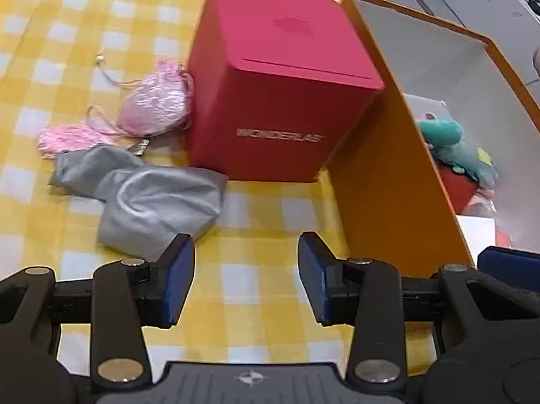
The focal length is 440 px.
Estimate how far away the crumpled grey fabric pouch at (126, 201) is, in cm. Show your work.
Actual size ≈ 11.9 cm
Opposite edges: (50, 182), (214, 224)
Apparent size = sqrt((214 - 50)^2 + (224 - 182)^2) = 169 px
Depth = focal length * actual size / apparent size = 440 * 11.9 / 169 = 31.0 cm
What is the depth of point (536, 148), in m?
0.378
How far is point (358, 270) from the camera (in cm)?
9.9
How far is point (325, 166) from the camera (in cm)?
35.6
